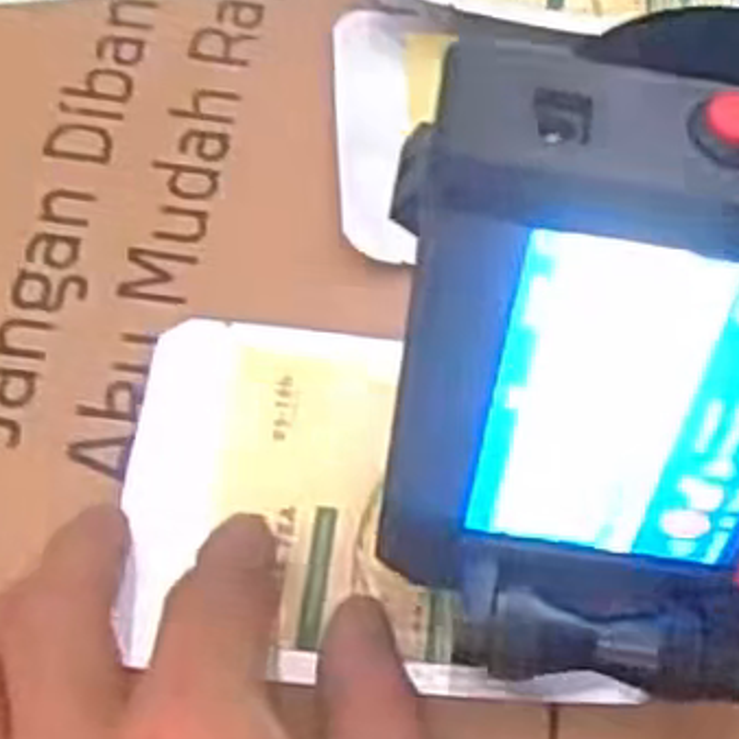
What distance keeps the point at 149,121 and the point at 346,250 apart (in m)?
0.07

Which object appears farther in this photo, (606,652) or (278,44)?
(278,44)

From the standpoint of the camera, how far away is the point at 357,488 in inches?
13.28

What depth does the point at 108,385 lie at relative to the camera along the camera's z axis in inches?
13.90

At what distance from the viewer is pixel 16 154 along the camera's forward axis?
389 mm

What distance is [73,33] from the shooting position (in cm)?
41.0

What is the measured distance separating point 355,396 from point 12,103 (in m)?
0.13

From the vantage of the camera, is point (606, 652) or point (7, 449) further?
point (7, 449)

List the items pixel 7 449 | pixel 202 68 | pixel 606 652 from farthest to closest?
1. pixel 202 68
2. pixel 7 449
3. pixel 606 652

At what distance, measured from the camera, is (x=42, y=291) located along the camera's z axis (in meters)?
0.37

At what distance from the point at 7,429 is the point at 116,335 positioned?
35 millimetres

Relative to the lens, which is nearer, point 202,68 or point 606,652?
point 606,652

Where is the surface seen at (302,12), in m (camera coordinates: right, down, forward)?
(-0.019, -0.106, 0.417)

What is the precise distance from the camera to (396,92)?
0.40 m

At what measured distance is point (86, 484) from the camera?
1.113ft

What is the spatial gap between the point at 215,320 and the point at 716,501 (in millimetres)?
145

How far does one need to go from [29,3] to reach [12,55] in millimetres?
20

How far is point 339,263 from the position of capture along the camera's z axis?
36.7 centimetres

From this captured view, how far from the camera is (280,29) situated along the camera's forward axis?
41.4 cm

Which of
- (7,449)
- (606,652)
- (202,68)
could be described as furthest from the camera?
(202,68)

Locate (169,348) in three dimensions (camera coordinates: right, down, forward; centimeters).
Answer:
(-4.9, -0.5, 35.7)

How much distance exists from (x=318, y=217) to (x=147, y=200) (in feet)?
0.15

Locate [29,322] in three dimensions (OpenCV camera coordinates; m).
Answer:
(-0.083, -0.012, 0.362)
